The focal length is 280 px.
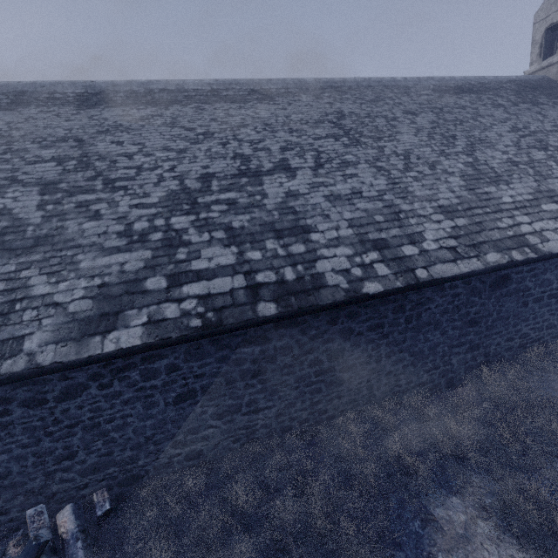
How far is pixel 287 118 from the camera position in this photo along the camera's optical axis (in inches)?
346

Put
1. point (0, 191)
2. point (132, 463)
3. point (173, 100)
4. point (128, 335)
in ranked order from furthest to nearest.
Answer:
point (173, 100) → point (0, 191) → point (132, 463) → point (128, 335)

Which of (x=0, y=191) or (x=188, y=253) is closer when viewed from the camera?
(x=188, y=253)

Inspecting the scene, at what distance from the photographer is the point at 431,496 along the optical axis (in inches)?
165

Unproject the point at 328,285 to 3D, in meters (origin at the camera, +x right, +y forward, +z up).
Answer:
(0.91, 5.13, -0.12)

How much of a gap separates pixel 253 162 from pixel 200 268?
360 cm

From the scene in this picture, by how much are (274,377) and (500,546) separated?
12.1 feet

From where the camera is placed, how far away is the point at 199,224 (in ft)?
18.7

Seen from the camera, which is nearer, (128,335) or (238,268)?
(128,335)

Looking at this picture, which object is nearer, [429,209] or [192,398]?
[192,398]

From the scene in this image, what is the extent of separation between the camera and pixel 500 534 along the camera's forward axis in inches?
147

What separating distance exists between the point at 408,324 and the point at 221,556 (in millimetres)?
4828

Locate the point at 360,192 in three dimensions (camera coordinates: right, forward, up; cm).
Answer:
(198, 679, 211)

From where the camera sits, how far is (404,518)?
4.05 m

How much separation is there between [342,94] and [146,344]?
10738 millimetres

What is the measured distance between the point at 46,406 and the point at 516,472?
700 cm

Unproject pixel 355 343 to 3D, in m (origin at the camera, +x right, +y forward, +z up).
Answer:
(1.50, 5.49, -1.26)

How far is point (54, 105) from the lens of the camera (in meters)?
8.15

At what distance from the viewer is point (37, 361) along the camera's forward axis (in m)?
3.88

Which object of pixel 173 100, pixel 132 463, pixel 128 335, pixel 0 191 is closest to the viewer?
pixel 128 335

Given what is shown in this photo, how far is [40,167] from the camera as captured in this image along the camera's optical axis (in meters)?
6.41

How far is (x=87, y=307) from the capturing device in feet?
14.5

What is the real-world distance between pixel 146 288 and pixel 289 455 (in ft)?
12.7
